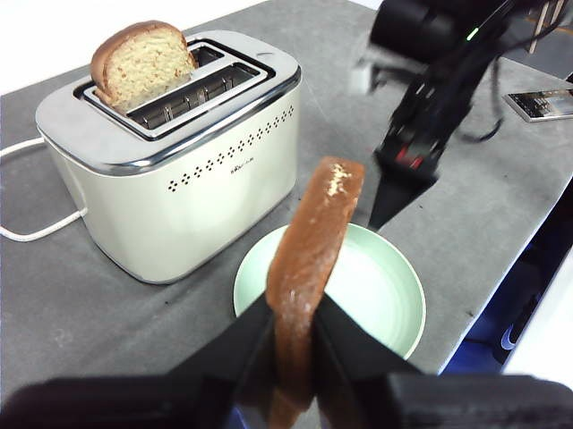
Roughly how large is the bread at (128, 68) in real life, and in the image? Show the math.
Real span ≈ 9.7 cm
Edge pixels: (97, 85), (184, 40)
Span in the image = √((184 − 97)² + (85 − 40)²) = 98 px
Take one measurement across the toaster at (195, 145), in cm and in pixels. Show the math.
Real span ≈ 25.2 cm
Edge pixels: (76, 204), (298, 95)
Span in the image = √((298 − 76)² + (204 − 95)²) = 247 px
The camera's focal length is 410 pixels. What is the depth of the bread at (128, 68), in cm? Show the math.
Depth = focal length × real span / span in the image = 410 × 9.7 / 98 = 40.6 cm
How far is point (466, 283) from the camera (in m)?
0.47
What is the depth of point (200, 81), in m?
0.41
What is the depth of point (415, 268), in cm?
48.1
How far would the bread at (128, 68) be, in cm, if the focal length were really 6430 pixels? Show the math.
Depth = focal length × real span / span in the image = 6430 × 9.7 / 98 = 636.4 cm
